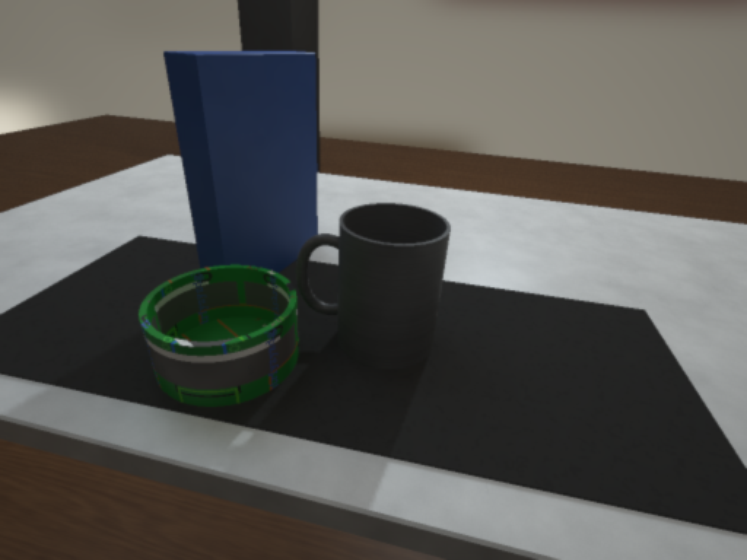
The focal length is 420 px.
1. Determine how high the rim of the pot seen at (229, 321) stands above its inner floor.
5.3 centimetres
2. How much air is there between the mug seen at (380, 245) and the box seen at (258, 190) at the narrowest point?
7.7 centimetres
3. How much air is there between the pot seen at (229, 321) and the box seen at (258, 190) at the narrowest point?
1.4 centimetres
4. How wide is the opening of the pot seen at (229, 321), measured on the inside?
10.5 centimetres
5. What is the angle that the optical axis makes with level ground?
30 deg
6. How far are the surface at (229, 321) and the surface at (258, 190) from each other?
12.9 centimetres
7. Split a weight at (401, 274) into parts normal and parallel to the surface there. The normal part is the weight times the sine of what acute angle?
0 deg
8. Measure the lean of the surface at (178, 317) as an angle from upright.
0 deg
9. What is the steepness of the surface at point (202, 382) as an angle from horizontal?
90 deg
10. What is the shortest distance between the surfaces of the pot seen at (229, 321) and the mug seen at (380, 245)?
0.6 centimetres
